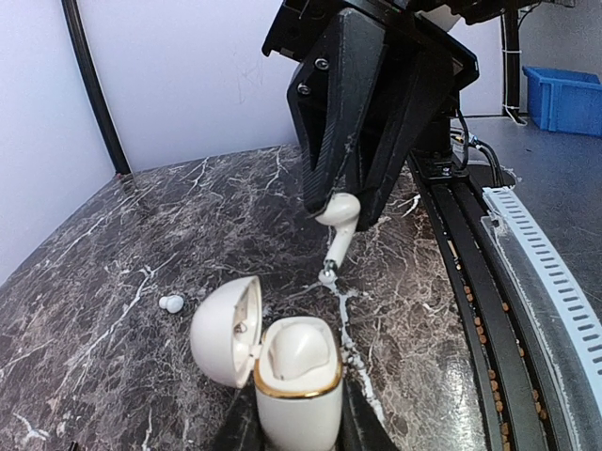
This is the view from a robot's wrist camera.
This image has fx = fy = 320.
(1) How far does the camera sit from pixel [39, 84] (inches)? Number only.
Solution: 21
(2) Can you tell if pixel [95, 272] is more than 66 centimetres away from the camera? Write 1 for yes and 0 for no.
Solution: 0
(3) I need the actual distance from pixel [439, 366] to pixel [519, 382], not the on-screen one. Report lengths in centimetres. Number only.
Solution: 6
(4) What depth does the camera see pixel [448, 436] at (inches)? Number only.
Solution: 6
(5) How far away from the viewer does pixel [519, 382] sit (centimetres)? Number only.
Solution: 17
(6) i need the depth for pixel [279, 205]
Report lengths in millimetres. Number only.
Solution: 446
